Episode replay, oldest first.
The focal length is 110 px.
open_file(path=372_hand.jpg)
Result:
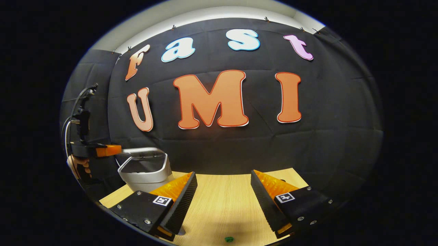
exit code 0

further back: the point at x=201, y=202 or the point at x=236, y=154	The point at x=236, y=154
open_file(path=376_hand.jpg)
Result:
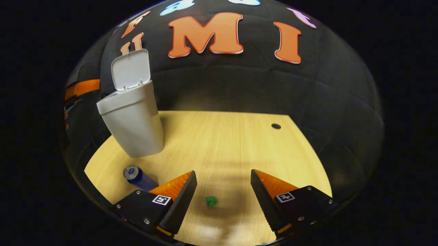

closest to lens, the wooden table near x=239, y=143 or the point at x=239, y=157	The point at x=239, y=157
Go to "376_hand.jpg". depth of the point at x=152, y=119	29 cm
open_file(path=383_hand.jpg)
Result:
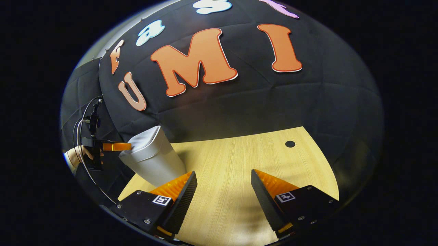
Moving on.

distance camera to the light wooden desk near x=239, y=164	44 cm
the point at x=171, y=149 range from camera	43 cm
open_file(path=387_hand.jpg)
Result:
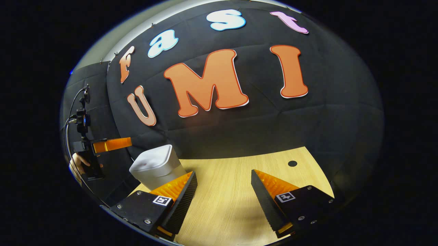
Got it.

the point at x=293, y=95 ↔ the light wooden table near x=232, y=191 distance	55 cm
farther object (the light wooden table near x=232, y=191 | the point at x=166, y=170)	The light wooden table near x=232, y=191
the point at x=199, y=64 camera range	39 cm
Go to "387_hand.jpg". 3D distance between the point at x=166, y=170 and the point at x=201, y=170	34 cm
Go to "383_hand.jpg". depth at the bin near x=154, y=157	32 cm
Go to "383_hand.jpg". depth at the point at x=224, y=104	48 cm
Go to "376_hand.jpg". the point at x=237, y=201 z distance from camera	19 cm
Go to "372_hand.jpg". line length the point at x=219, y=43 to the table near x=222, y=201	89 cm
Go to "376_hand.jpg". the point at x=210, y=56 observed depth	40 cm
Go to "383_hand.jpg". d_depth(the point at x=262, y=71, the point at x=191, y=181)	24 cm
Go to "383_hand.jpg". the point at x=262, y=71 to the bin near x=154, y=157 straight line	54 cm
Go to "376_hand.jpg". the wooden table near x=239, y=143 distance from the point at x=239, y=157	7 cm
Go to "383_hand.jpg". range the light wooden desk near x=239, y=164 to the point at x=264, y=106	31 cm
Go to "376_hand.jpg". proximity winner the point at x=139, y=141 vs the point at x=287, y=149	The point at x=139, y=141
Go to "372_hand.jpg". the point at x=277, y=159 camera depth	54 cm
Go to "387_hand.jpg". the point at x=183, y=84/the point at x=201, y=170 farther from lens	The point at x=201, y=170
